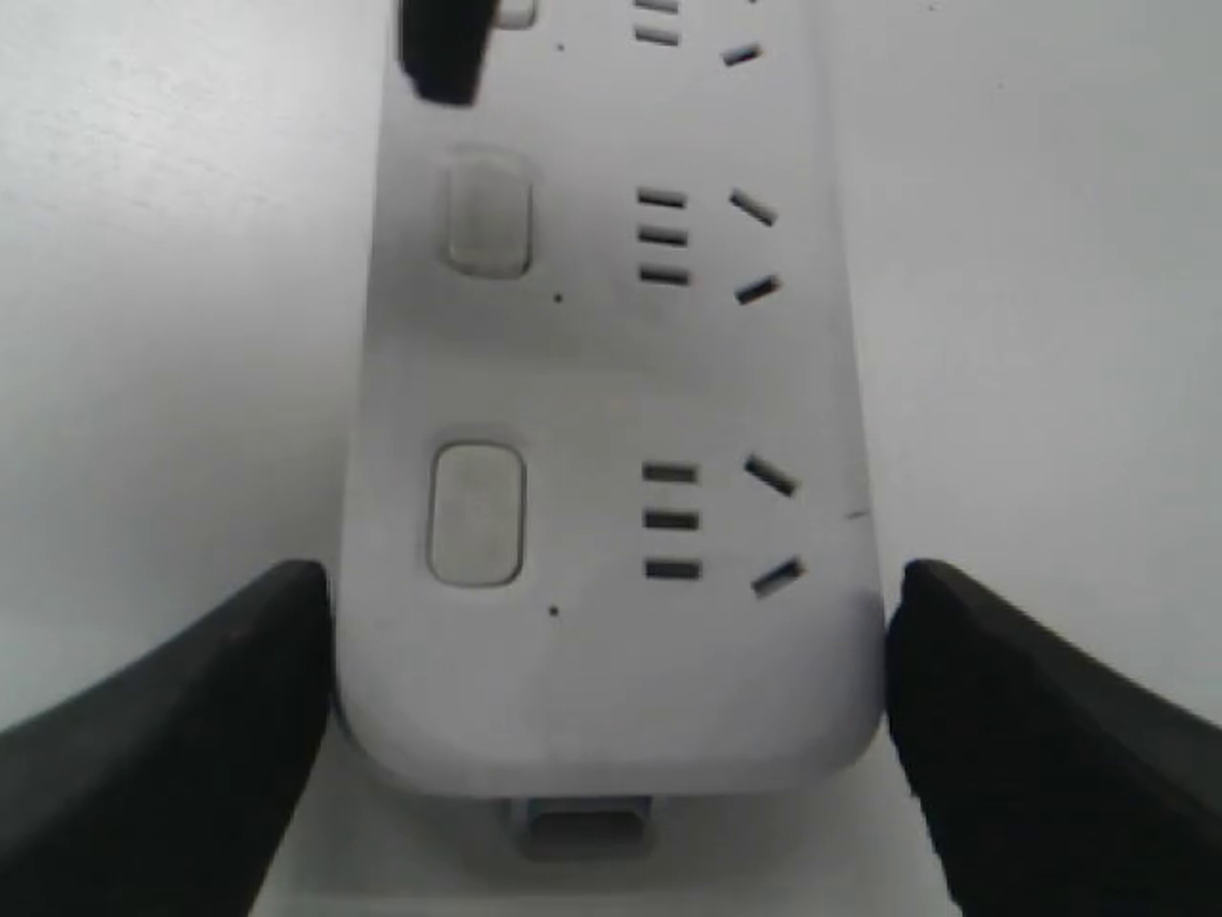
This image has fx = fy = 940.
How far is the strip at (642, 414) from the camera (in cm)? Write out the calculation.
True span: about 6.9 cm
Edges: (358, 414), (860, 414)
Span in the image = 860 - 358 = 502 px
Distance from the camera = focal length * true span / span in the image = 940 * 6.9 / 502 = 12.9 cm
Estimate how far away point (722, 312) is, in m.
0.134
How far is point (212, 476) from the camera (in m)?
0.138
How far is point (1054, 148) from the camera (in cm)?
20.7
